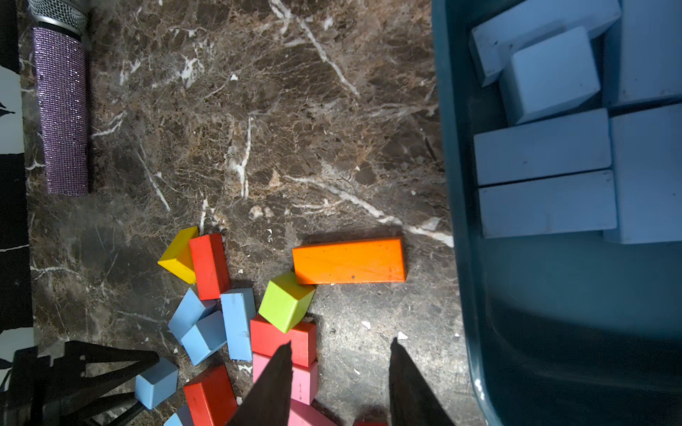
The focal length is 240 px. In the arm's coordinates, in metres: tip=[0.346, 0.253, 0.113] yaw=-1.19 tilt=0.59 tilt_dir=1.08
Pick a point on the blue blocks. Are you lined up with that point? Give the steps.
Blue blocks: at (542, 159)
Spot straight below the gripper: (389, 286)
Gap right in the picture: about 0.087 m
Gap up in the picture: about 0.082 m
Picture right, in the arm's axes = (cos(yaw), sin(yaw)) = (cos(-1.19), sin(-1.19)) = (0.372, -0.928)
Picture up, in the arm's axes = (-sin(yaw), cos(yaw)) = (0.928, 0.372)
Move = gap right * picture right + gap up * picture up = 0.087 * (0.372, -0.928) + 0.082 * (0.928, 0.372) = (0.108, -0.050) m
Goal = tip + move = (0.346, 0.253) + (0.108, -0.050) = (0.454, 0.203) m
Distance to move = sqrt(0.108^2 + (-0.050)^2) = 0.119 m
Lined up (within 0.02 m)? 0.119 >= 0.02, so no
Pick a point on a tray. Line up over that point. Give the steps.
Tray: at (516, 332)
Spot straight below the gripper: (389, 286)
Gap right in the picture: about 0.082 m
Gap up in the picture: about -0.017 m
Picture right, in the arm's axes = (cos(yaw), sin(yaw)) = (cos(-1.19), sin(-1.19)) = (0.372, -0.928)
Picture up, in the arm's axes = (-sin(yaw), cos(yaw)) = (0.928, 0.372)
Move = gap right * picture right + gap up * picture up = 0.082 * (0.372, -0.928) + (-0.017) * (0.928, 0.372) = (0.015, -0.082) m
Goal = tip + move = (0.346, 0.253) + (0.015, -0.082) = (0.361, 0.171) m
Distance to move = sqrt(0.015^2 + (-0.082)^2) = 0.083 m
Lined up to begin with (within 0.02 m)? 0.083 >= 0.02, so no
